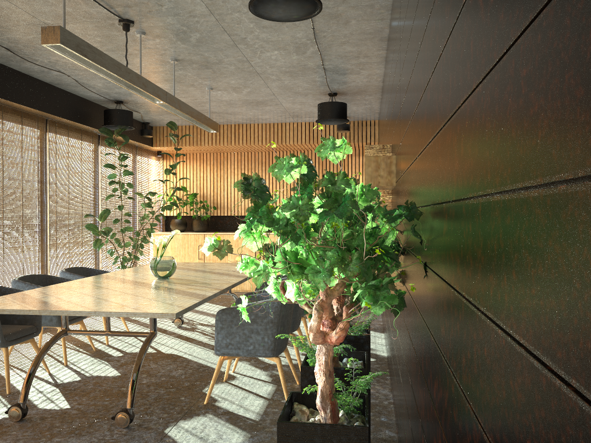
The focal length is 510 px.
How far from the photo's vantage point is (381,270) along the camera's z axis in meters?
1.78

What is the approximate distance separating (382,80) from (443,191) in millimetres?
5957

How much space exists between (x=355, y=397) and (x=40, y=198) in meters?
6.81

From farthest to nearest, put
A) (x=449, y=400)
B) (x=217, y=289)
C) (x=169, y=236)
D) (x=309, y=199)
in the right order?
(x=169, y=236), (x=217, y=289), (x=309, y=199), (x=449, y=400)

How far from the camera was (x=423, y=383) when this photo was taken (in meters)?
2.00

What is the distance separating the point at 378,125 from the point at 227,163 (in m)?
3.69

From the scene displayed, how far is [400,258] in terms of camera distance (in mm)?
3424

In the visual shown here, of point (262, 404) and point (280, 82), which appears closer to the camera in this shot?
point (262, 404)

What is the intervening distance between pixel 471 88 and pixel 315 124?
9.23 meters

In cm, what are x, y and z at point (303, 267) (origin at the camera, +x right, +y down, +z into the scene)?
(3, 17, 192)

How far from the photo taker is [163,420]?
13.3ft

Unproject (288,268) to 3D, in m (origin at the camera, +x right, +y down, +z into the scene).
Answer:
(-0.02, 0.18, 1.92)

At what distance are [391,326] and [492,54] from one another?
415 centimetres

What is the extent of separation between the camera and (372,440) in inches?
145

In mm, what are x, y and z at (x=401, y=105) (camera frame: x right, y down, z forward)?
(675, -734, 3246)

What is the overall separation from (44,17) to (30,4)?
27 centimetres

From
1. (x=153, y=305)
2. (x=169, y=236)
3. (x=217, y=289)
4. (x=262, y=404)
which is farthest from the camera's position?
(x=169, y=236)

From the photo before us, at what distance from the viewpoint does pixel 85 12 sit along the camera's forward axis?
469 centimetres

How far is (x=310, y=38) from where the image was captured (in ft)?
17.7

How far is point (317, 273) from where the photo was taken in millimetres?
1739

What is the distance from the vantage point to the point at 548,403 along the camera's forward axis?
62cm

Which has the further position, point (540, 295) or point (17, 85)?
point (17, 85)

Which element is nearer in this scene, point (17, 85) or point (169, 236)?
point (169, 236)
